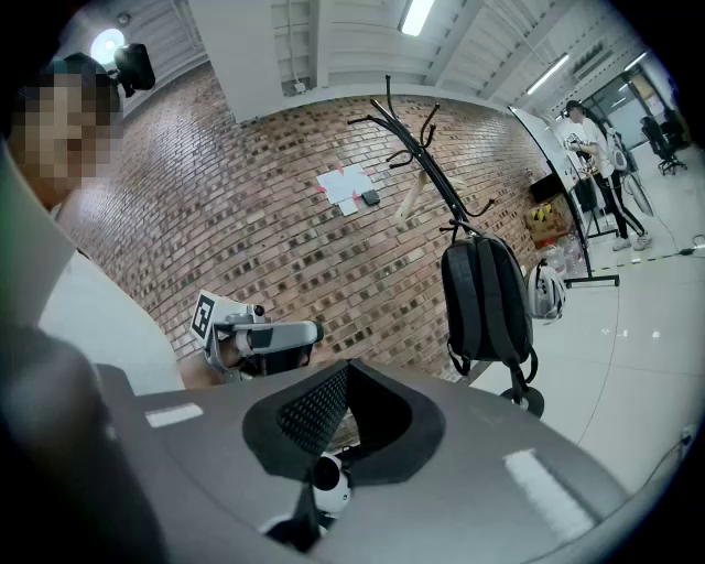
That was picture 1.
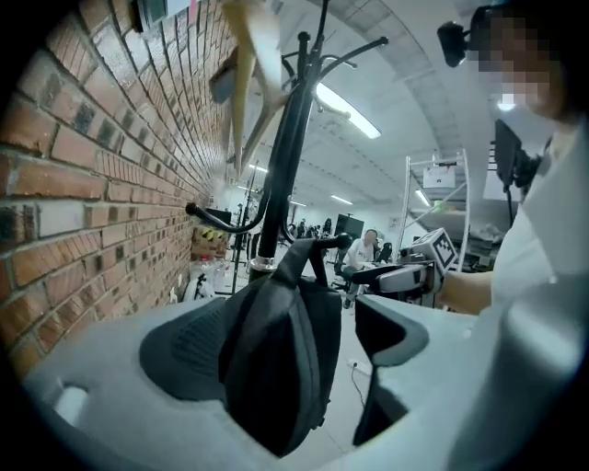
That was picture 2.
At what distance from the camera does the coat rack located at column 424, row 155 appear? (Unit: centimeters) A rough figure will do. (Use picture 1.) The coat rack located at column 424, row 155 lies at roughly 54cm from the camera.
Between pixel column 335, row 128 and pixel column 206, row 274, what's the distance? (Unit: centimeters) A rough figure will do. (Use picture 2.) Between pixel column 335, row 128 and pixel column 206, row 274, the distance is 297cm.
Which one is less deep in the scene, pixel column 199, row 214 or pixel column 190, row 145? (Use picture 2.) Between pixel column 199, row 214 and pixel column 190, row 145, the one that comes first in depth is pixel column 199, row 214.
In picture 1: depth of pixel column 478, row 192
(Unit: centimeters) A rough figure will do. Looking through the camera, pixel column 478, row 192 is about 109cm away.
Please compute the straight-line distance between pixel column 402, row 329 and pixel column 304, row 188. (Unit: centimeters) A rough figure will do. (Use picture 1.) The real-world distance between pixel column 402, row 329 and pixel column 304, row 188 is approximately 101cm.
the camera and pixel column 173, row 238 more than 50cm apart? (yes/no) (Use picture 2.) yes
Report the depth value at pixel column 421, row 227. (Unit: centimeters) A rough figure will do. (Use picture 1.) Pixel column 421, row 227 is at a depth of 98cm.
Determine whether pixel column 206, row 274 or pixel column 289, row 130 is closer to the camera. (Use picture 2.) Between pixel column 206, row 274 and pixel column 289, row 130, the one more in the foreground is pixel column 289, row 130.
